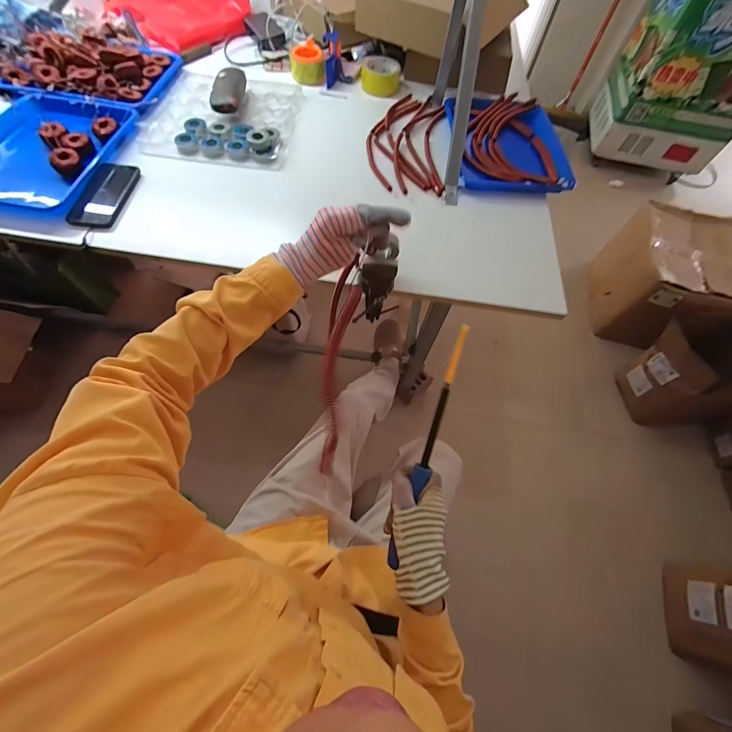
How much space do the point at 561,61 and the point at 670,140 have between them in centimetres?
81.5

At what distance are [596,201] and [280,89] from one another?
1894 millimetres

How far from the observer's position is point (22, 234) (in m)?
0.57

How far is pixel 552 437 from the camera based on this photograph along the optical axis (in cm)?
141.9

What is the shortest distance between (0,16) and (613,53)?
8.584 feet

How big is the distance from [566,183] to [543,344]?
991 mm

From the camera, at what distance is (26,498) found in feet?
0.67

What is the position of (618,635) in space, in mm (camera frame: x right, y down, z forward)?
(846, 902, 1119)

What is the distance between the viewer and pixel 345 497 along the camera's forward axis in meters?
0.63

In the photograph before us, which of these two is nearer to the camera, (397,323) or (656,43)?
(397,323)

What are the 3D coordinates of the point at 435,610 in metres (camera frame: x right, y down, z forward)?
(0.078, 0.273, 0.372)

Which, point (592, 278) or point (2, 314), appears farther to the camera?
point (592, 278)

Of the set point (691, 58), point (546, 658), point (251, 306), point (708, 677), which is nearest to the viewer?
point (251, 306)

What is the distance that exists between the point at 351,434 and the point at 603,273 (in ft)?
4.64

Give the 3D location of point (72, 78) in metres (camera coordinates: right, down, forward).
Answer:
(-0.615, -0.603, 0.699)

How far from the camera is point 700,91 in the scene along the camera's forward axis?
1523mm

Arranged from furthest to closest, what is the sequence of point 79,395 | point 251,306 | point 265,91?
point 265,91, point 251,306, point 79,395

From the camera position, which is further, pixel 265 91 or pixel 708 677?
pixel 708 677

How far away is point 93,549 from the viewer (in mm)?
192

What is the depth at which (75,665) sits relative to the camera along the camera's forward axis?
15.3 cm

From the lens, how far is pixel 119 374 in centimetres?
30.0

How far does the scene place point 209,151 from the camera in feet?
2.33

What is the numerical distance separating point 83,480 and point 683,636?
1.56 metres
